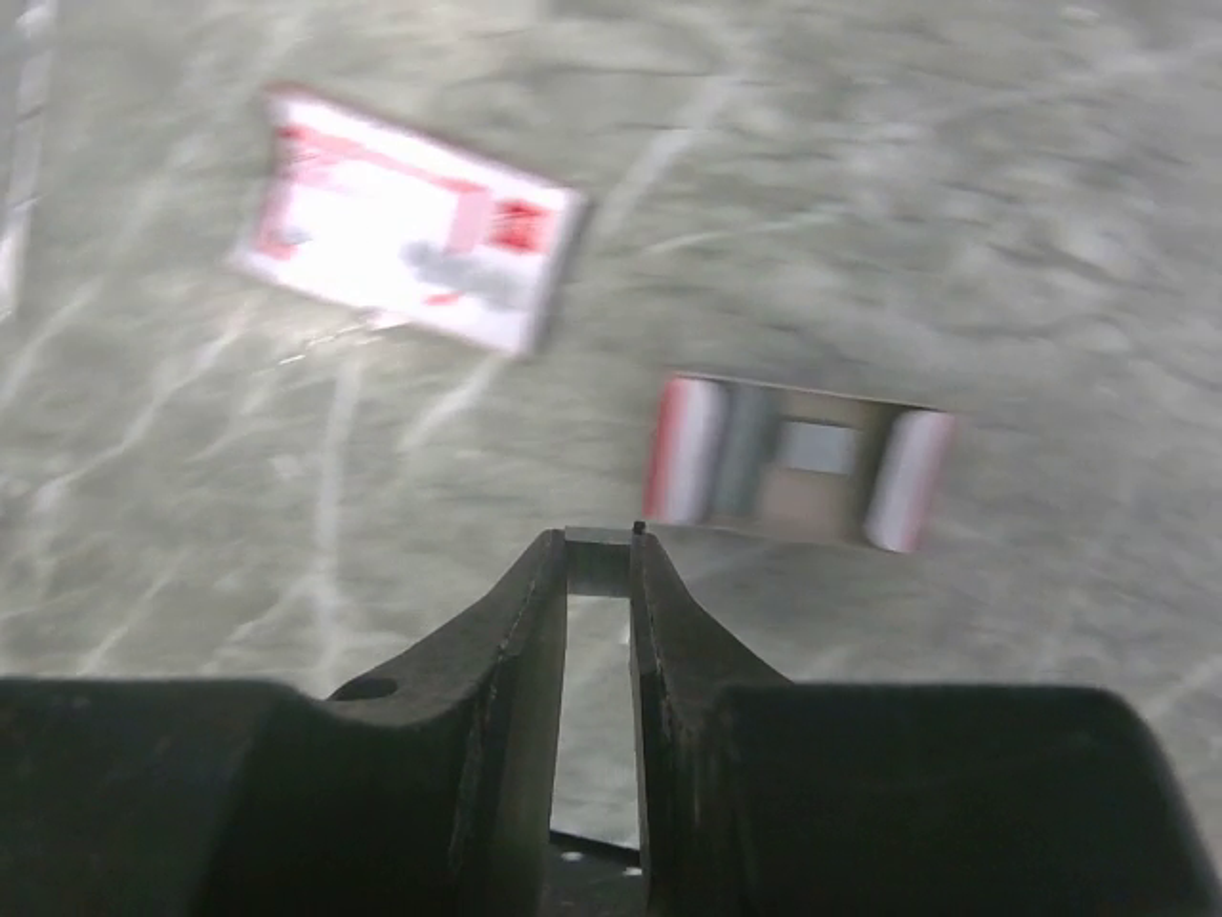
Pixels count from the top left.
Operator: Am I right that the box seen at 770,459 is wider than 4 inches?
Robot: no
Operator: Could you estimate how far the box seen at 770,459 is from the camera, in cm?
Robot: Depth: 19.2 centimeters.
